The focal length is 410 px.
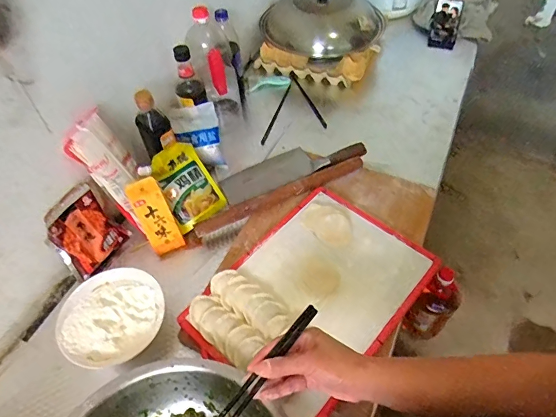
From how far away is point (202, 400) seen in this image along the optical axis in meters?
0.62

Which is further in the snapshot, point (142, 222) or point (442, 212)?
point (442, 212)

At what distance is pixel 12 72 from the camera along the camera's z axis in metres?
0.57

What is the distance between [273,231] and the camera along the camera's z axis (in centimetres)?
78.7

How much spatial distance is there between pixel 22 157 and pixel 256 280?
0.41 m

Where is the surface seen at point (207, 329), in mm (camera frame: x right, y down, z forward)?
(-111, 192, 656)

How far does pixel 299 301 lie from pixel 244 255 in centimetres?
13.5

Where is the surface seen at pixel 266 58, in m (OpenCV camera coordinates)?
(-0.031, -0.408, 1.126)

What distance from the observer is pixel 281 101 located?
109.7cm

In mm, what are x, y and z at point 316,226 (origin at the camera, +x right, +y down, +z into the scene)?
(73, 33, 779)

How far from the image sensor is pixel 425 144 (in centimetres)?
97.4

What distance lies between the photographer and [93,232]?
2.568ft

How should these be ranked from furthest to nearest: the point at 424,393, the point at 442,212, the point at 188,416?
the point at 442,212
the point at 188,416
the point at 424,393

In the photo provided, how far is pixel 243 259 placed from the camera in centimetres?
75.5

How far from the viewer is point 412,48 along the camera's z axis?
3.909ft

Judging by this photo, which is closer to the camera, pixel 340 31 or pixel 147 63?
pixel 147 63

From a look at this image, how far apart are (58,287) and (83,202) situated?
169 millimetres

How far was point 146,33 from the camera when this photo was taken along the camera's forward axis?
79.1 cm

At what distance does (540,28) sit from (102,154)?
162.2cm

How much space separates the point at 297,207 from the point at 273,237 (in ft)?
0.31

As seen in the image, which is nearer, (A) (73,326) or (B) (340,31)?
(A) (73,326)

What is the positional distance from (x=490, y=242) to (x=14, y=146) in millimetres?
1608

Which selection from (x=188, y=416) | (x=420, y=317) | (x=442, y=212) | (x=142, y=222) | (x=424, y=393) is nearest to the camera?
(x=424, y=393)
